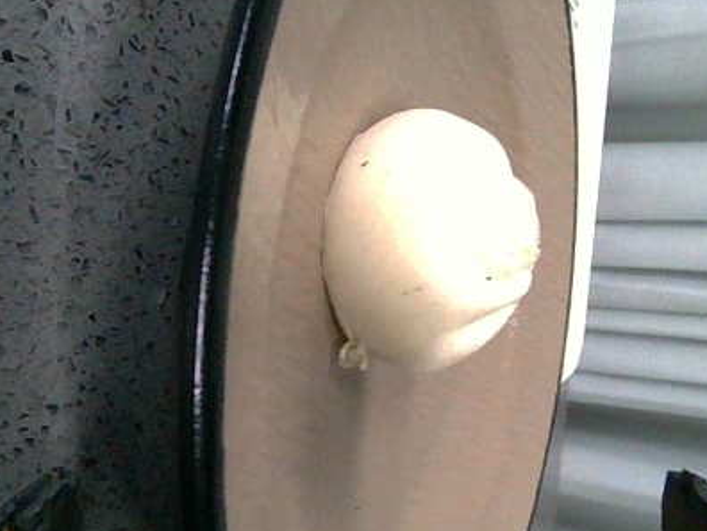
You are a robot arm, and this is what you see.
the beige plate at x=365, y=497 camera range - 0.19 meters
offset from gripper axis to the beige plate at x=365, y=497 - Right: 0.01 meters, down: 0.06 meters
